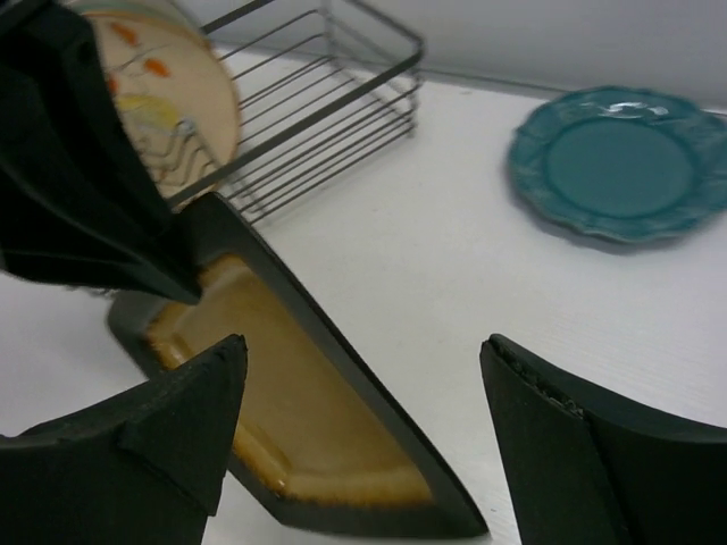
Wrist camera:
To tow the teal plate at (619, 164) further from the centre of the photo, which side of it should the rope be tied to, left or right?
Answer: right
If this photo were rotated 180 degrees, would the teal plate at (619, 164) end up right of centre?
Answer: no
